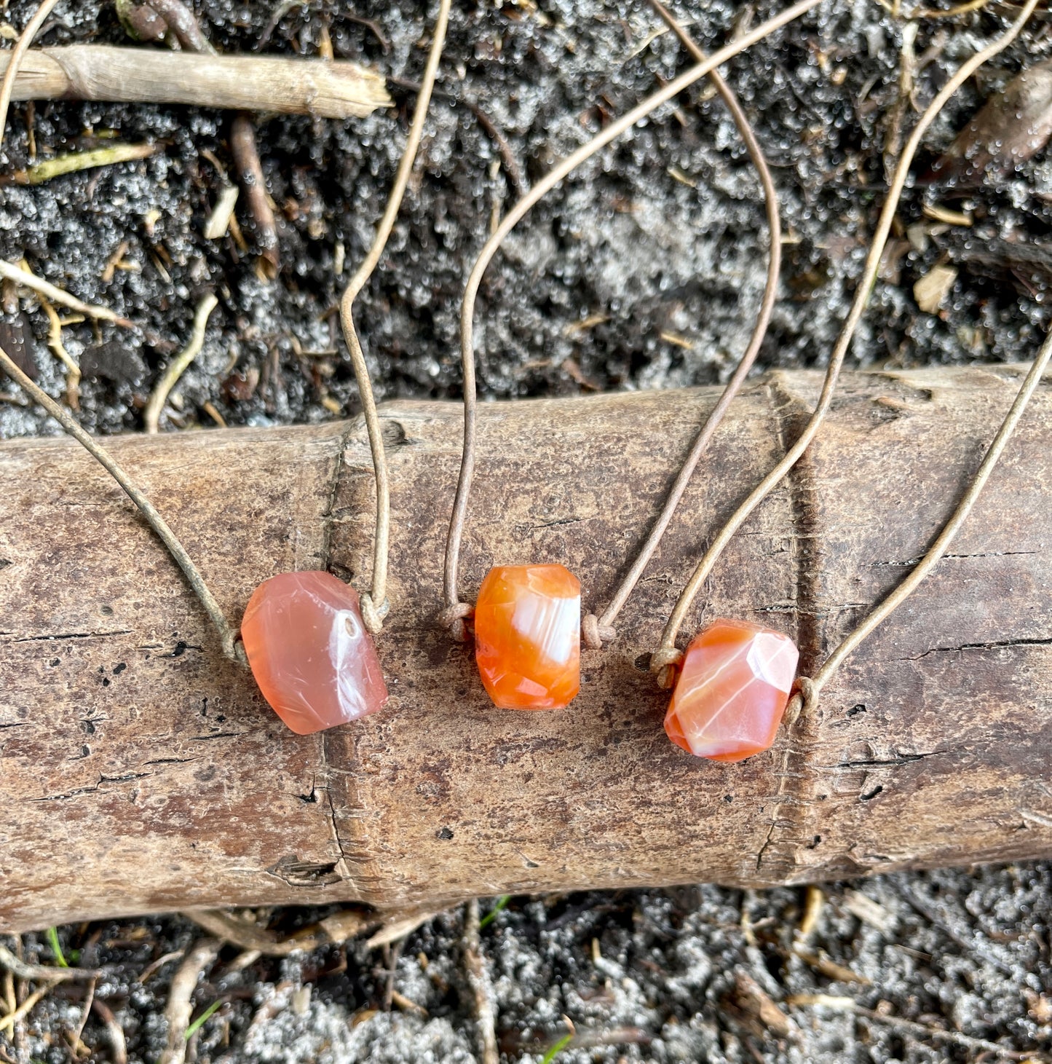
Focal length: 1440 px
Input: The surface at (791, 212) and the surface at (863, 464): which of them is farther from the lens?
Output: The surface at (791, 212).
Input: What's the distance to the faceted carnelian bead at (311, 651) from the camera position?
Output: 15.1 cm.
Input: what is distance of the surface at (126, 857) to the camera
Output: 16.3 cm.
